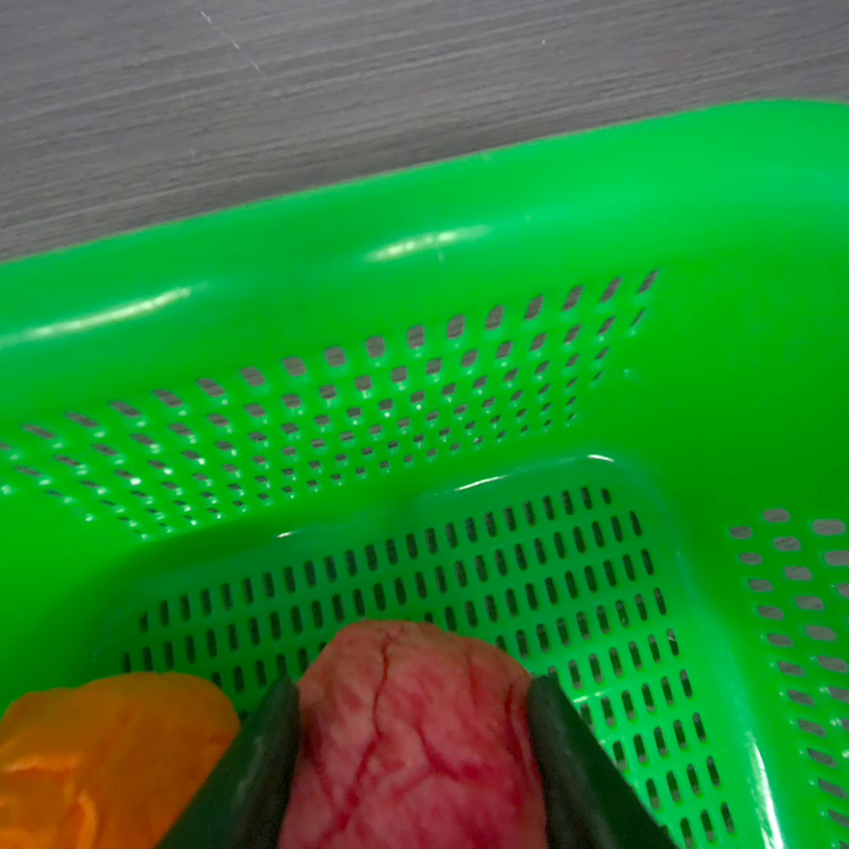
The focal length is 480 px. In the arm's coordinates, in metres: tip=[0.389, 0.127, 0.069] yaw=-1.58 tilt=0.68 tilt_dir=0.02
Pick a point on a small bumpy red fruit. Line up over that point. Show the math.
Small bumpy red fruit: pixel (412, 757)
Going straight down, the gripper lands at: (425, 698)
Gap right in the picture: about -0.001 m
Gap up in the picture: about -0.004 m
Picture right, in the arm's axes = (cos(yaw), sin(yaw)) = (cos(-1.58), sin(-1.58)) = (-0.009, -1.000)
Picture up, in the arm's axes = (-sin(yaw), cos(yaw)) = (1.000, -0.009)
Move = gap right * picture right + gap up * picture up = -0.001 * (-0.009, -1.000) + (-0.004) * (1.000, -0.009) = (-0.004, 0.001) m
Goal = tip + move = (0.389, 0.127) + (-0.004, 0.001) = (0.385, 0.128) m
Length of the move = sqrt((-0.004)^2 + 0.001^2) = 0.004 m
Lined up before moving (within 0.02 m)? 0.004 < 0.02, so yes
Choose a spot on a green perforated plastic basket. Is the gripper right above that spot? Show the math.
Green perforated plastic basket: pixel (425, 220)
Going straight down, the gripper lands at: (425, 698)
Gap right in the picture: about 0.001 m
Gap up in the picture: about 0.072 m
Picture right, in the arm's axes = (cos(yaw), sin(yaw)) = (cos(-1.58), sin(-1.58)) = (-0.009, -1.000)
Picture up, in the arm's axes = (-sin(yaw), cos(yaw)) = (1.000, -0.009)
Move = gap right * picture right + gap up * picture up = 0.001 * (-0.009, -1.000) + 0.072 * (1.000, -0.009) = (0.072, -0.002) m
Goal = tip + move = (0.389, 0.127) + (0.072, -0.002) = (0.461, 0.125) m
Length of the move = sqrt(0.072^2 + (-0.002)^2) = 0.072 m
Lined up (within 0.02 m)? 0.072 >= 0.02, so no
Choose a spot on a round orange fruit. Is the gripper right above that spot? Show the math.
Round orange fruit: pixel (81, 757)
Going straight down, the gripper lands at: (425, 698)
Gap right in the picture: about -0.064 m
Gap up in the picture: about -0.009 m
Picture right, in the arm's axes = (cos(yaw), sin(yaw)) = (cos(-1.58), sin(-1.58)) = (-0.009, -1.000)
Picture up, in the arm's axes = (-sin(yaw), cos(yaw)) = (1.000, -0.009)
Move = gap right * picture right + gap up * picture up = -0.064 * (-0.009, -1.000) + (-0.009) * (1.000, -0.009) = (-0.008, 0.064) m
Goal = tip + move = (0.389, 0.127) + (-0.008, 0.064) = (0.381, 0.191) m
Length of the move = sqrt((-0.008)^2 + 0.064^2) = 0.064 m
Lined up (within 0.02 m)? 0.064 >= 0.02, so no
